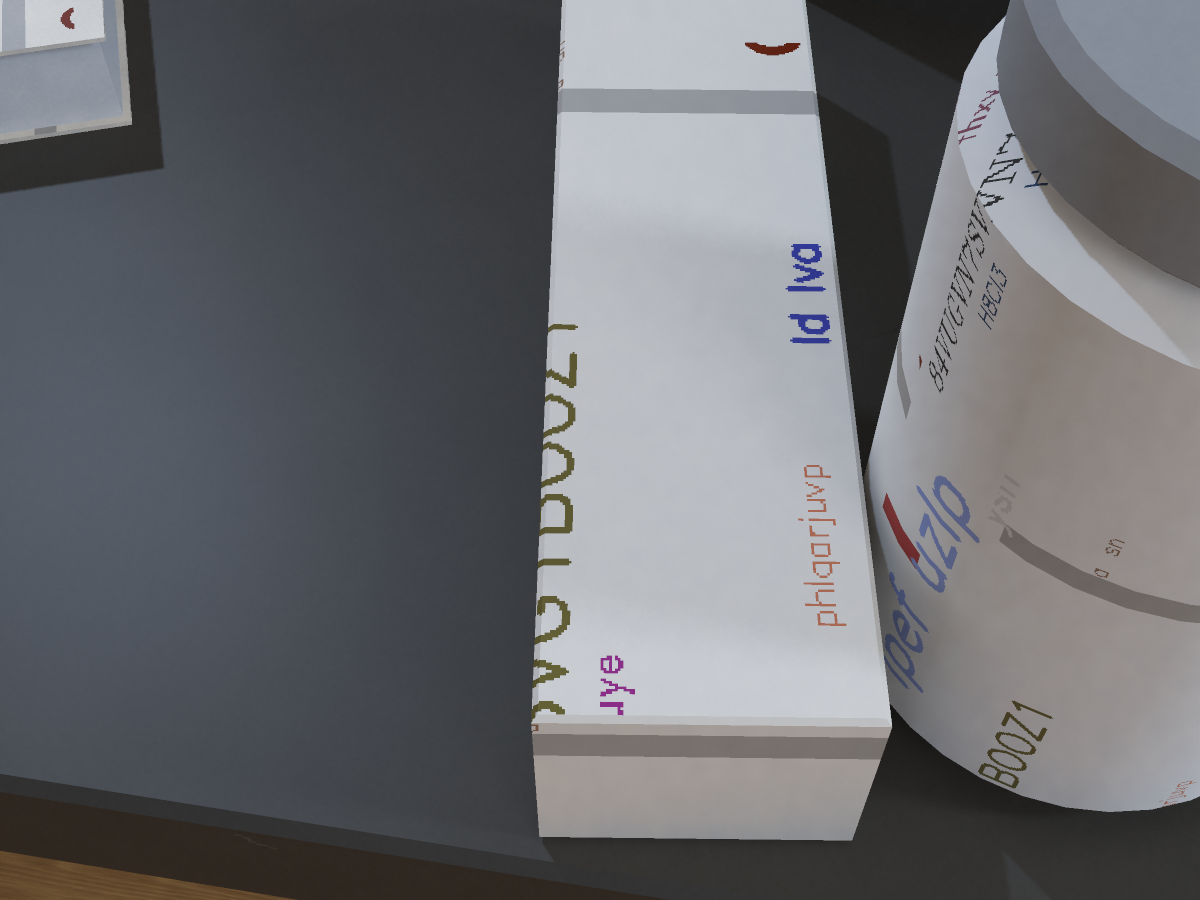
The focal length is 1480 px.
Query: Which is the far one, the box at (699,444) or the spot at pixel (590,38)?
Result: spot at pixel (590,38)
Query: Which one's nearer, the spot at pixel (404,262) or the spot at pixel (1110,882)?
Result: spot at pixel (1110,882)
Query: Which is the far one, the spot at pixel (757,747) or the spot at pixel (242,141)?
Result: spot at pixel (242,141)
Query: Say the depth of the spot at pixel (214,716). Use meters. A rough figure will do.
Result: 0.23
